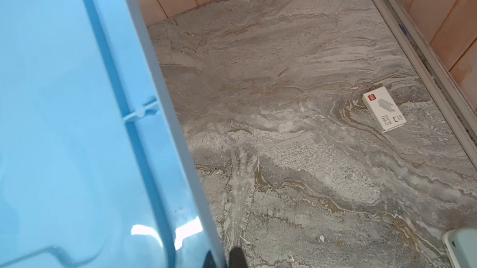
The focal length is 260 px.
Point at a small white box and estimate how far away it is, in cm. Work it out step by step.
Pixel: (384, 109)
Edges: (372, 90), (395, 127)
Span in the image = √((395 - 372)² + (127 - 90)²) = 44 px
Physical span ≈ 5.7 cm
Depth = focal length · physical span / span in the image = 260 · 5.7 / 44 = 33.7 cm
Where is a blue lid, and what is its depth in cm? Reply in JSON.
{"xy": [13, 78], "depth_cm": 11.7}
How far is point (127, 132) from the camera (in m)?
0.10
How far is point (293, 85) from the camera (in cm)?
43.3
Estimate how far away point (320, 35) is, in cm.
45.5
